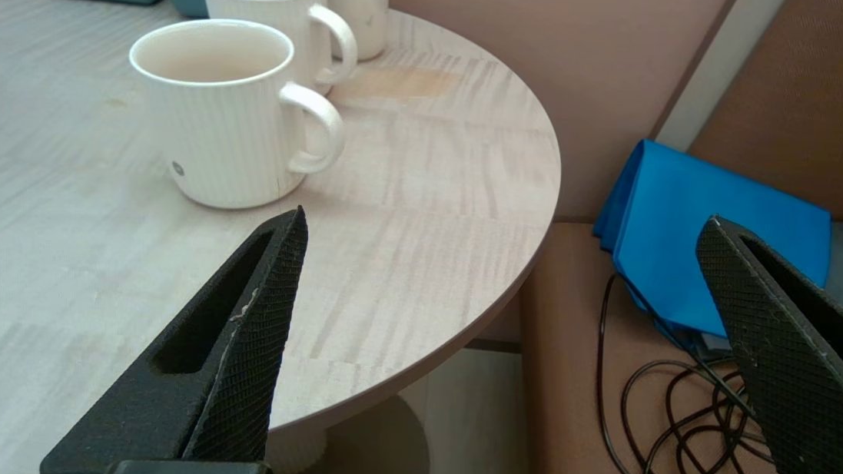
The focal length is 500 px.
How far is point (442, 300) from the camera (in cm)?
27.9
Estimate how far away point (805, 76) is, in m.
0.607
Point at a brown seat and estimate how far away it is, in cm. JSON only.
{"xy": [573, 268], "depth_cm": 73.1}
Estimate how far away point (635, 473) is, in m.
0.518
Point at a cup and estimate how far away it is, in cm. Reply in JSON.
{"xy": [228, 101], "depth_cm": 26.4}
